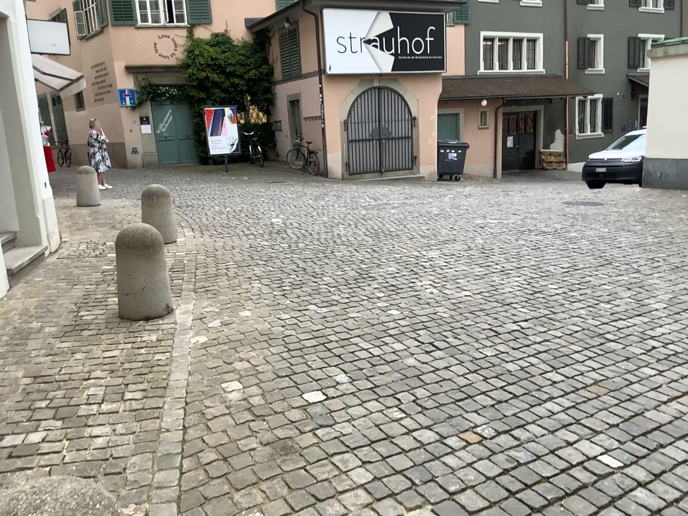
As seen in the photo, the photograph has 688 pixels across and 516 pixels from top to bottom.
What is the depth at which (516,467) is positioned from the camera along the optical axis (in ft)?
7.82

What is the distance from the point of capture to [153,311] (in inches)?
167

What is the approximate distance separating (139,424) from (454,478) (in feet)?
4.85

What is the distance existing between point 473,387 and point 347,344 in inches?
35.3

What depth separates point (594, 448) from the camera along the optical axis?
2.54m

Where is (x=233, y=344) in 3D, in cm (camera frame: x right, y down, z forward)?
(-67, 55, 368)

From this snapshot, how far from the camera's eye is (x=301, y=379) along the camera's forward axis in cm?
318

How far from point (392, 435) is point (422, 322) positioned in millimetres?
1530

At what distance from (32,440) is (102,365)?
814 millimetres

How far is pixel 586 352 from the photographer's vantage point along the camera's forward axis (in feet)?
11.8

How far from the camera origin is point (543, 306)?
175 inches

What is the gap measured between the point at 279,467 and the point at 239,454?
211 mm

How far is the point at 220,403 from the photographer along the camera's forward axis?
292 centimetres

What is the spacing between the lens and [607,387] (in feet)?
10.3

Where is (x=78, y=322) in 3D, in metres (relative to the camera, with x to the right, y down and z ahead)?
(-1.87, 0.46, 4.11)

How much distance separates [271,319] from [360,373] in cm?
107

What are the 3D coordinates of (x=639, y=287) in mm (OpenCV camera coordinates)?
(2620, 255, 4969)

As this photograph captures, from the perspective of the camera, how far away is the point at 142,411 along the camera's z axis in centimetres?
286
